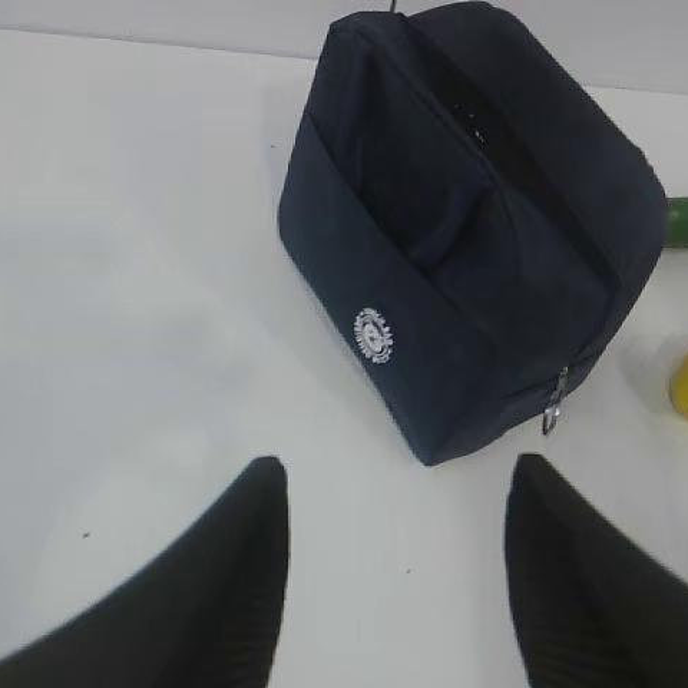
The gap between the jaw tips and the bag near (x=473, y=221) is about 24.0cm.
